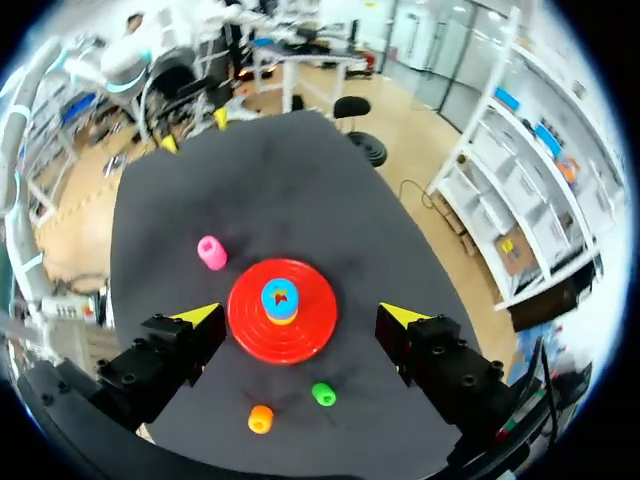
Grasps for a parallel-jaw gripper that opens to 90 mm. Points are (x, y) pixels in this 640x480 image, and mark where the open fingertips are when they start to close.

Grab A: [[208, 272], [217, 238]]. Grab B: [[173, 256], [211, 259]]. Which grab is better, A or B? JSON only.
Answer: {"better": "A", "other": "finger_hits_object"}

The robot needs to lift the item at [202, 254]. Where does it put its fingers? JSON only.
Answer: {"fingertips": [[201, 266], [227, 244]]}

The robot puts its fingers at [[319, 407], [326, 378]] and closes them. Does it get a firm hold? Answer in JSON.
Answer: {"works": true}

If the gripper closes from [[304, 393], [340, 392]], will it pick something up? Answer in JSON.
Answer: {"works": true}

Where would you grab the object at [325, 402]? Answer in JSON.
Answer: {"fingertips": [[308, 399], [337, 385]]}

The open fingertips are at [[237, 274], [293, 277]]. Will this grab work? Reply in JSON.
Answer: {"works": false, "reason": "slips"}

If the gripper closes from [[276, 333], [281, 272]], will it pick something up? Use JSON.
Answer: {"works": true}

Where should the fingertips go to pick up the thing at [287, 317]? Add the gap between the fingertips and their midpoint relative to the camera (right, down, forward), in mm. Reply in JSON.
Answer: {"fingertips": [[256, 308], [305, 298]], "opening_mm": 65, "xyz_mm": [-35, 90, 262]}

